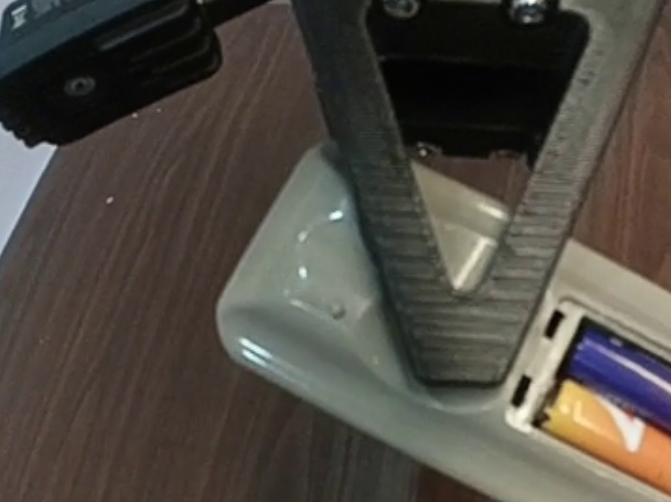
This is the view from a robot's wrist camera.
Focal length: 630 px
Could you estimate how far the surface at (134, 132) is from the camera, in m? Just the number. 0.60
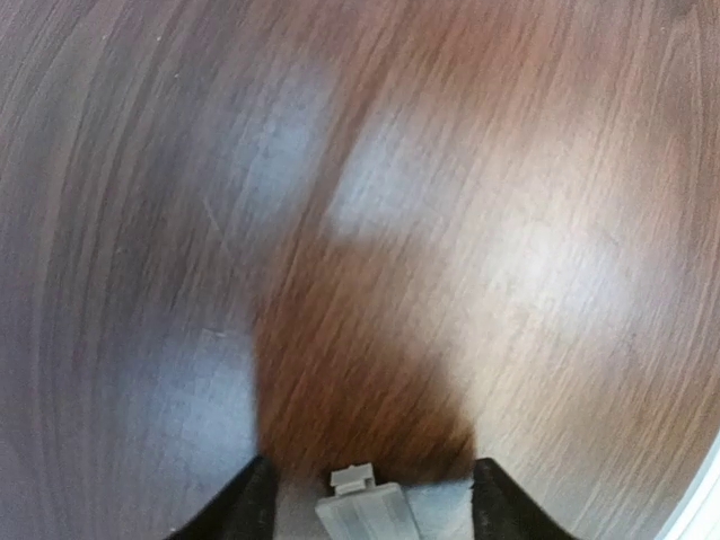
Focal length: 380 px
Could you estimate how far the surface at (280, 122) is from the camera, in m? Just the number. 0.09
